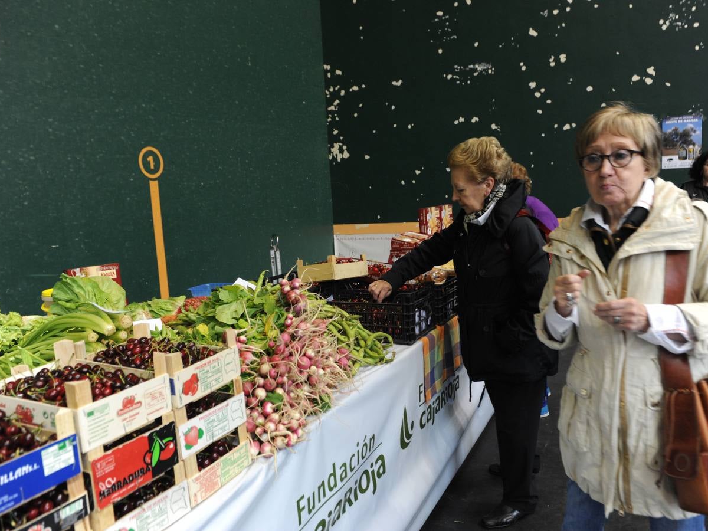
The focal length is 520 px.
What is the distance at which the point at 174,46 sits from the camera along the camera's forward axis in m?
4.57

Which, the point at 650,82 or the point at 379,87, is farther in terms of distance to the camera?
the point at 379,87

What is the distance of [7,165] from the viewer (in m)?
3.34

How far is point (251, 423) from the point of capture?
155 cm

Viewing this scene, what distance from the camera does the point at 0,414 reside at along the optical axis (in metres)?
1.12

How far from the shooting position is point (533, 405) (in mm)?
2349

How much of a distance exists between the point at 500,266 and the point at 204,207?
11.3 ft

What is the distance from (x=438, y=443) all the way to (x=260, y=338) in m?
1.39

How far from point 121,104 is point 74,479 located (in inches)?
145

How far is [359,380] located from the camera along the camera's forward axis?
6.70 feet

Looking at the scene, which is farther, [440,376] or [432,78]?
[432,78]

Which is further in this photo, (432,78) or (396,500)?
(432,78)

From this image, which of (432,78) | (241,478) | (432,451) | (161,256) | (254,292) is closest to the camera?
(241,478)

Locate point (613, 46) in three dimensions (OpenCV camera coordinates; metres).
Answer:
(2.88, -2.43, 5.63)

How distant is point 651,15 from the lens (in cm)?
546

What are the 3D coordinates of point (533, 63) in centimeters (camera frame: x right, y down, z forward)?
(210, -236, 595)

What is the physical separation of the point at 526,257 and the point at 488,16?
498 centimetres

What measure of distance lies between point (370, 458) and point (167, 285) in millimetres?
3028

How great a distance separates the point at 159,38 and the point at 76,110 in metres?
1.11

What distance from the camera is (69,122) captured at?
3.67 m

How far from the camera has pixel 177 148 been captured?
4.63 metres

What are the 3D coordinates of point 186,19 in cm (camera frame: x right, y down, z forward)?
(-150, -221, 470)

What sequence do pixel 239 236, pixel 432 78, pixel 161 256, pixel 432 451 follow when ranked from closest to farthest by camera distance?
1. pixel 432 451
2. pixel 161 256
3. pixel 239 236
4. pixel 432 78
